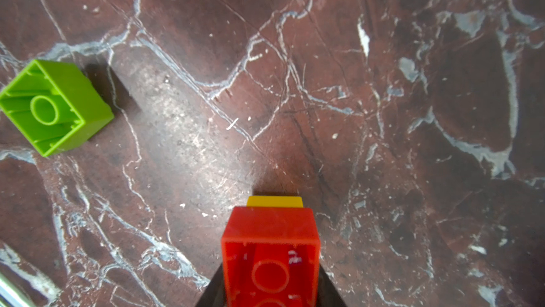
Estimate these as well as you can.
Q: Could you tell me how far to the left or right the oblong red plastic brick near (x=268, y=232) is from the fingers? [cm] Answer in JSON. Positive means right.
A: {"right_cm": -0.1}
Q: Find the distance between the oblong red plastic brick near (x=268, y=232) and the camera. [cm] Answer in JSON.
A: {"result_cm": 6.9}
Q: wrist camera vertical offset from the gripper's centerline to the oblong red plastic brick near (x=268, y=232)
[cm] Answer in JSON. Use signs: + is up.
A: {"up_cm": 3.5}
